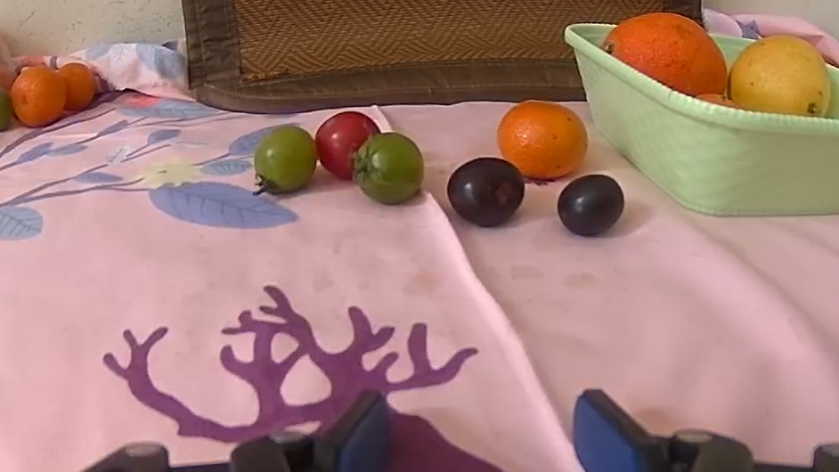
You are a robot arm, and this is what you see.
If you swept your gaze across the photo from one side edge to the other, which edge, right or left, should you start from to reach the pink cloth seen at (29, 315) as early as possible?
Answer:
Left.
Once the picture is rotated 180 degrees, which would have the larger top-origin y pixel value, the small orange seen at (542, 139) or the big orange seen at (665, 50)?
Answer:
The big orange.
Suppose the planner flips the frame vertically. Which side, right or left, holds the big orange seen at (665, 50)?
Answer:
Right.
